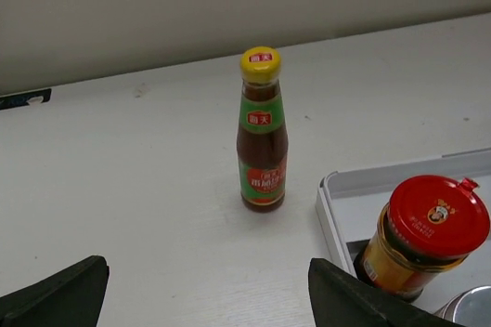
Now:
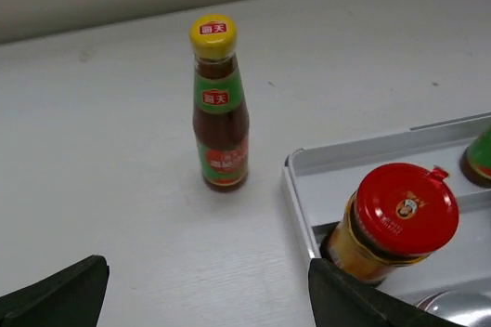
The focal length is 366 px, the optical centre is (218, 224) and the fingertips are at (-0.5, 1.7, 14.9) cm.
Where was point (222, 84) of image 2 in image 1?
[266, 106]
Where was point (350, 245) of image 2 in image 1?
[383, 252]
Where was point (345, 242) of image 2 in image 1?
[378, 251]
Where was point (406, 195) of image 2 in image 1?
[437, 203]
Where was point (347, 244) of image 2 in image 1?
[380, 252]
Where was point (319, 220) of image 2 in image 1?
[354, 237]
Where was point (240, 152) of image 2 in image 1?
[279, 172]
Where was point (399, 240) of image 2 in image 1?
[432, 242]
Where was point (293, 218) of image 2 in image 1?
[328, 235]
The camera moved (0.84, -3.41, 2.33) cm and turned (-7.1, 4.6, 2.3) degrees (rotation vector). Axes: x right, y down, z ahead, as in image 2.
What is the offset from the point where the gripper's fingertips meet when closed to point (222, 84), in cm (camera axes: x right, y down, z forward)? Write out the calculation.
Match in image 1: (266, 106)
Lens distortion: small
Corrected for the turn = (266, 106) rotated by (7.1, -4.6, -2.3) degrees = (232, 53)
Disparity in y = 53 - 84 = -31 px
Pixels from centre = 53 - 224 = -171 px
Depth = (focal length × move down - pixels from centre × move ahead) / disparity = (366 × (-3.41) - (-171) × 2.33) / (-31) = (-1248.06 - (-398.43)) / (-31) = -849.63 / (-31) = 27.4 cm
Right of the camera = (x - centre x) × depth / focal length = (222 - 218) × 27.4 / 366 = 0.3 cm
Down from the camera = (y - centre y) × depth / focal length = (84 - 224) × 27.4 / 366 = -10.5 cm
From the fingertips = (right, down, depth) - fingertips = (0.3, -10.5, 27.4) - (-0.5, 1.7, 14.9) = (0.8, -12.2, 12.5) cm
Between the fingers? no
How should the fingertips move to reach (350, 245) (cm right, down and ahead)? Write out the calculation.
Match in image 1: (383, 252)
Lens distortion: small
Corrected for the turn = (383, 252) rotated by (7.1, -4.6, -2.3) degrees = (349, 201)
Disparity in y = 201 - 245 = -44 px
Pixels from centre = 201 - 224 = -23 px
Depth = (focal length × move down - pixels from centre × move ahead) / disparity = (366 × (-3.41) - (-23) × 2.33) / (-44) = (-1248.06 - (-53.59)) / (-44) = -1194.47 / (-44) = 27.1 cm
Right of the camera = (x - centre x) × depth / focal length = (350 - 218) × 27.1 / 366 = 9.8 cm
Down from the camera = (y - centre y) × depth / focal length = (245 - 224) × 27.1 / 366 = 1.6 cm
From the fingertips = (right, down, depth) - fingertips = (9.8, 1.6, 27.1) - (-0.5, 1.7, 14.9) = (10.3, -0.1, 12.2) cm
Between the fingers? no
